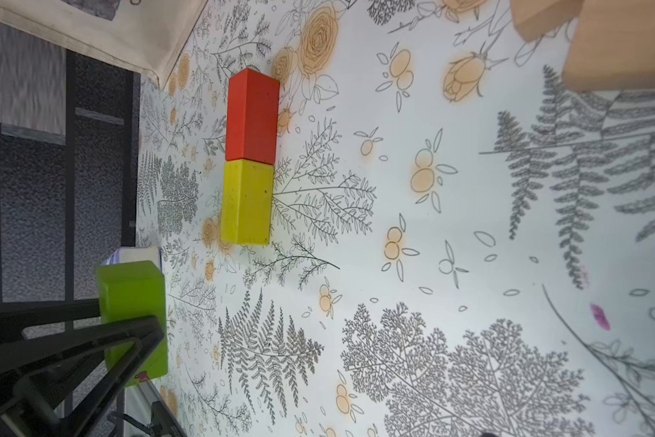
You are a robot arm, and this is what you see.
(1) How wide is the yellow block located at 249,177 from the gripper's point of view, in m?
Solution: 0.038 m wide.
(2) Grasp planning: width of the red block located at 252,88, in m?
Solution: Best guess: 0.038 m.
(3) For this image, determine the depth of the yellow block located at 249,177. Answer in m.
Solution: Depth: 0.251 m.
